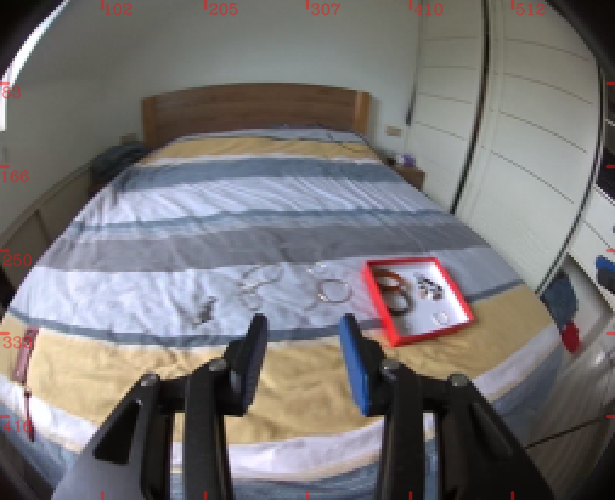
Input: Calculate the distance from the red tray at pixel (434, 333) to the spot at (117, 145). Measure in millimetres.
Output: 2382 millimeters
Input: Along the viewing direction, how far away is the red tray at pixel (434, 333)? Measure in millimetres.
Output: 381 millimeters
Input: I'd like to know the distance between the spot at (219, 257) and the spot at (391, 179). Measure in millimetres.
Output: 1008 millimeters
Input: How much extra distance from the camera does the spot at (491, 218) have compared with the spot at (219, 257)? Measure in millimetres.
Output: 647 millimeters
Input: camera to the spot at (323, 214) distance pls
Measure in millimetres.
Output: 748 millimeters
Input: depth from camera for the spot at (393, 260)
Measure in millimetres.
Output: 528 millimeters
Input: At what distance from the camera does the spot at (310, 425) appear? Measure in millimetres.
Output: 272 millimeters
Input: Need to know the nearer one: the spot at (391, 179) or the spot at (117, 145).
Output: The spot at (391, 179)
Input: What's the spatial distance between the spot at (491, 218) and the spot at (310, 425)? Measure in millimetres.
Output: 1614 millimeters
